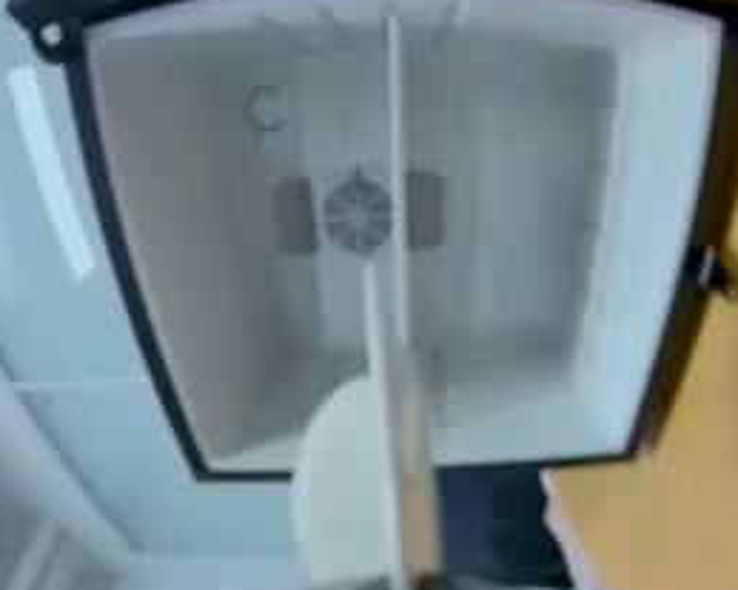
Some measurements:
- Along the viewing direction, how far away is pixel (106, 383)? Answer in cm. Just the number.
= 126.6
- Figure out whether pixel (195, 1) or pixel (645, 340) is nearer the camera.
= pixel (195, 1)
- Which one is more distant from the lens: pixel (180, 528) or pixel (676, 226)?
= pixel (180, 528)
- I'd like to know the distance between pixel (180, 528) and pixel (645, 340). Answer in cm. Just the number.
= 198.1
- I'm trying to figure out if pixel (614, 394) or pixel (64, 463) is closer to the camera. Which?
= pixel (614, 394)
